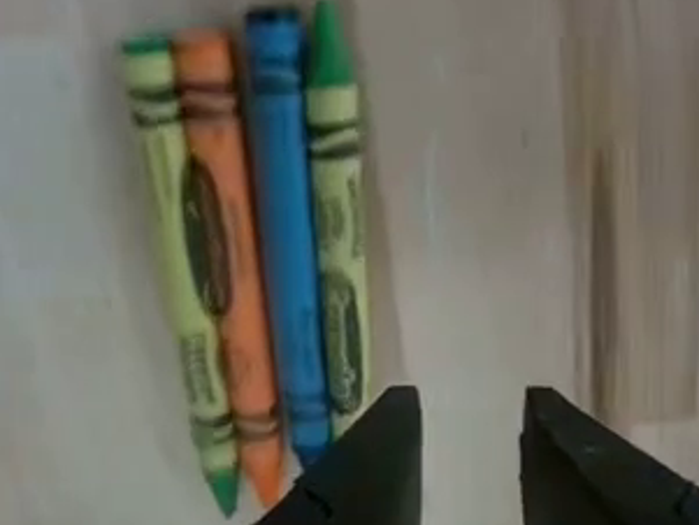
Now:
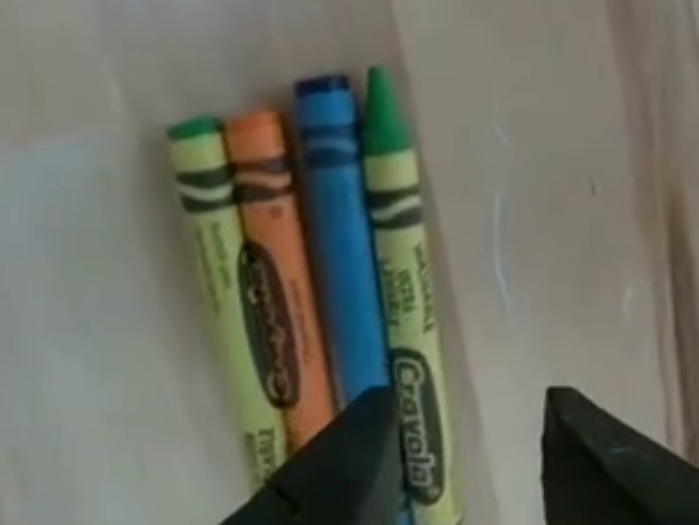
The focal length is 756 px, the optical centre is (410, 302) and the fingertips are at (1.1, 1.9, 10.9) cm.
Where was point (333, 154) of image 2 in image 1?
[277, 83]
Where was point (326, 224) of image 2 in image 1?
[266, 148]
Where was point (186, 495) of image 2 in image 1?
[127, 392]
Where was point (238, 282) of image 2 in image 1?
[180, 196]
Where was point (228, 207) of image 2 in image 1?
[175, 125]
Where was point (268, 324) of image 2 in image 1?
[207, 238]
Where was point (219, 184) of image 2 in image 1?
[167, 102]
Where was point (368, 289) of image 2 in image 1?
[301, 212]
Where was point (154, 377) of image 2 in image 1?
[100, 277]
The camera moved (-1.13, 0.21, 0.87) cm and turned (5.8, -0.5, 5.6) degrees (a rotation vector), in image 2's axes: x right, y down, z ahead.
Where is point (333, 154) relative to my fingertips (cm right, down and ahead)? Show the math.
Match in image 1: (277, 83)
Lens distortion: small
Without the rotation = (277, 83) rotated by (-5.8, 0.5, -5.6) degrees = (270, 177)
Shift in x = 270 - 333 = -63 px
Pixels from centre = 270 - 410 = -140 px
Depth = (focal length · move right - pixels from centre · move ahead) / shift = (756 · (-1.13) - (-140) · 0.87) / (-63) = (-854.28 - (-121.8)) / (-63) = -732.48 / (-63) = 11.6 cm
Right of the camera = (x - centre x) · depth / focal length = (333 - 410) · 11.6 / 756 = -1.2 cm
Down from the camera = (y - centre y) · depth / focal length = (154 - 302) · 11.6 / 756 = -2.3 cm
Offset = (right, down, depth) - fingertips = (-1.2, -2.3, 11.6) - (1.1, 1.9, 10.9) = (-2.3, -4.2, 0.7) cm
Between the fingers? no
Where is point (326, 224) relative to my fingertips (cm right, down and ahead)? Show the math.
Match in image 1: (266, 148)
Lens distortion: small
Without the rotation = (266, 148) rotated by (-5.8, 0.5, -5.6) degrees = (264, 241)
Shift in x = 264 - 326 = -62 px
Pixels from centre = 264 - 410 = -146 px
Depth = (focal length · move right - pixels from centre · move ahead) / shift = (756 · (-1.13) - (-146) · 0.87) / (-62) = (-854.28 - (-127.02)) / (-62) = -727.26 / (-62) = 11.7 cm
Right of the camera = (x - centre x) · depth / focal length = (326 - 410) · 11.7 / 756 = -1.3 cm
Down from the camera = (y - centre y) · depth / focal length = (224 - 302) · 11.7 / 756 = -1.2 cm
Offset = (right, down, depth) - fingertips = (-1.3, -1.2, 11.7) - (1.1, 1.9, 10.9) = (-2.4, -3.1, 0.8) cm
Between the fingers? no
